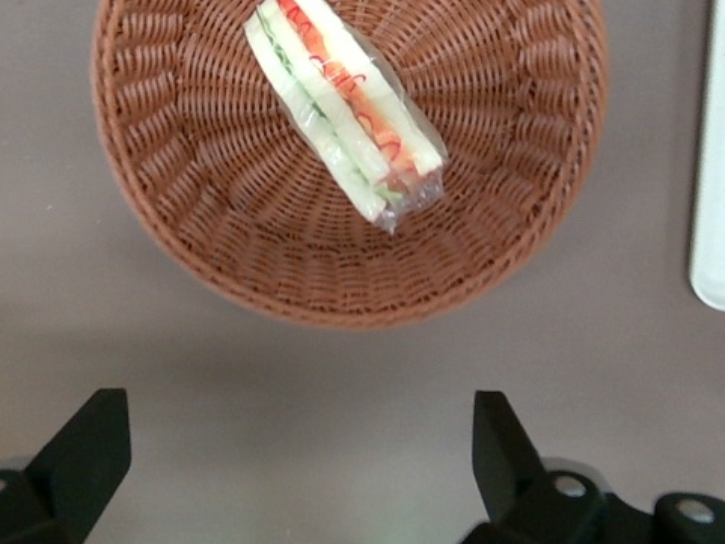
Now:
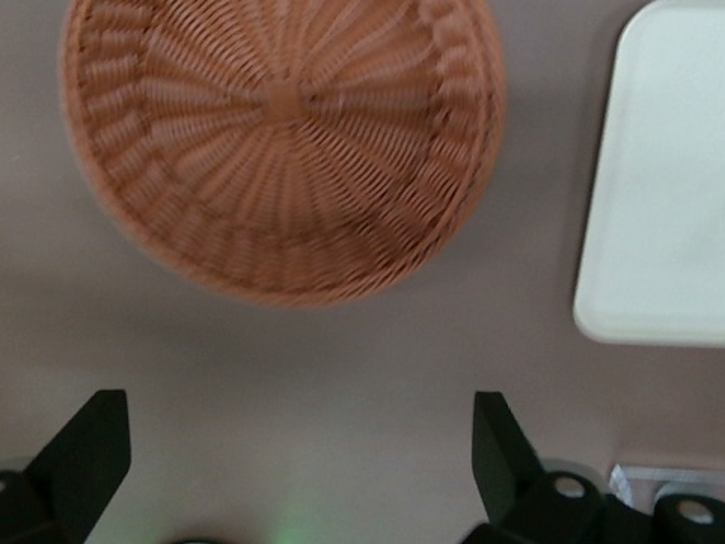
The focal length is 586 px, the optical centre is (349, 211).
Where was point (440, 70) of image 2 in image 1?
[517, 37]
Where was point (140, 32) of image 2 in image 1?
[174, 44]
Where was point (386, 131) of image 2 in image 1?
[463, 115]
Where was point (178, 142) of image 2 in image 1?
[230, 162]
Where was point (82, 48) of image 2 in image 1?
[115, 71]
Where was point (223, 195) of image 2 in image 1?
[287, 213]
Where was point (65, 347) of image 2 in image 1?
[129, 405]
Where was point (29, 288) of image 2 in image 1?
[82, 347]
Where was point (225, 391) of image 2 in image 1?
[310, 427]
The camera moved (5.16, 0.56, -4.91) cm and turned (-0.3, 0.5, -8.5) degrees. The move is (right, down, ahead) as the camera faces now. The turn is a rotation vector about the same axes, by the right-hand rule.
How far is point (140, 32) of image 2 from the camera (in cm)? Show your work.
Same point in image 1: (174, 44)
Lens distortion: small
With the camera's turn undone = (174, 44) rotated by (0.3, -0.5, 8.5) degrees = (195, 16)
Parallax in x = 195 - 140 = 55 px
Pixels from centre = 195 - 349 = -154 px
Depth = (focal length * move right - pixels from centre * move ahead) / parallax = (586 * 5.16 - (-154) * (-4.91)) / 55 = (3023.76 - 756.14) / 55 = 2267.62 / 55 = 41.2 cm
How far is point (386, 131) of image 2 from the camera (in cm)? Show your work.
Same point in image 1: (463, 115)
Lens distortion: small
With the camera's turn undone = (463, 115) rotated by (0.3, -0.5, 8.5) degrees = (471, 130)
Parallax in x = 471 - 386 = 85 px
Pixels from centre = 471 - 349 = 122 px
Depth = (focal length * move right - pixels from centre * move ahead) / parallax = (586 * 5.16 - 122 * (-4.91)) / 85 = (3023.76 - (-599.02)) / 85 = 3622.78 / 85 = 42.6 cm
